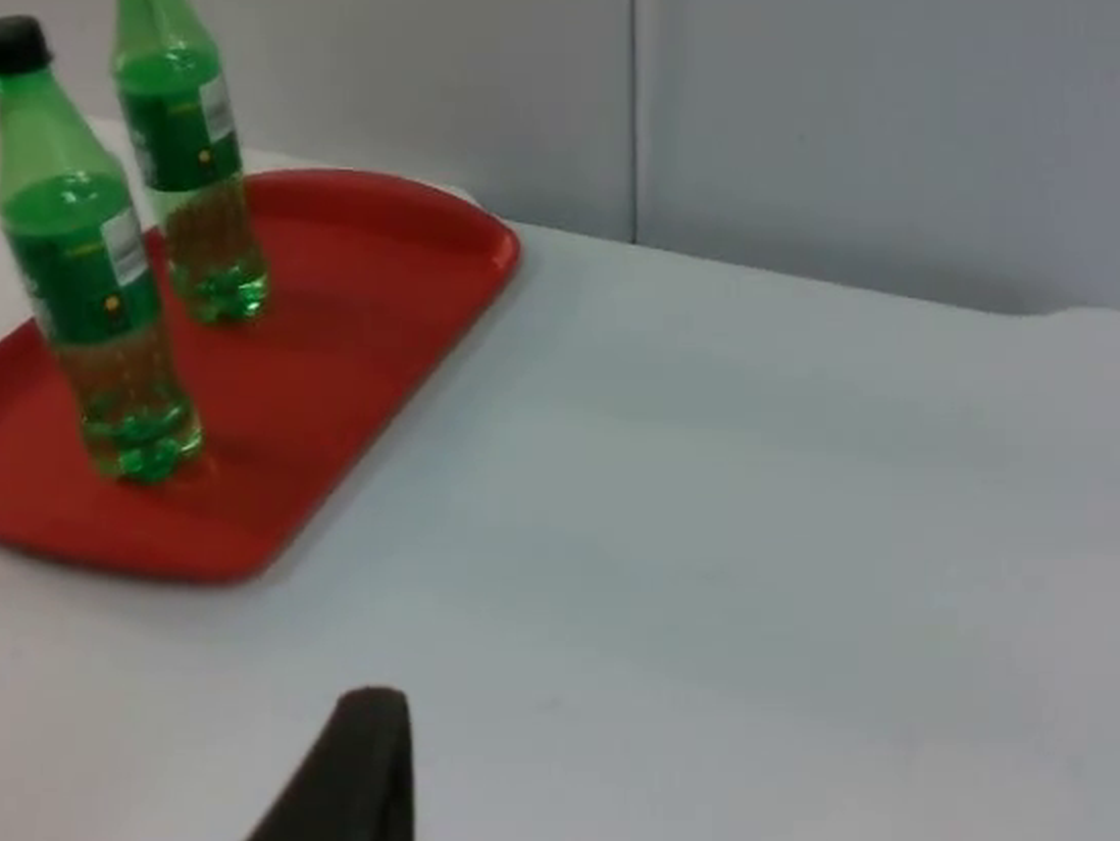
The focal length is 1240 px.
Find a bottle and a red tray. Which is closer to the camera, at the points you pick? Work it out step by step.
Bottle: at (62, 196), depth ≈ 57.0 cm
Red tray: at (388, 264), depth ≈ 83.1 cm
Compare the depths: 57.0 < 83.1
Answer: bottle
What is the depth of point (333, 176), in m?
0.873
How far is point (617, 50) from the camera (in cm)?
77.6
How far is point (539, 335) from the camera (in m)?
0.756
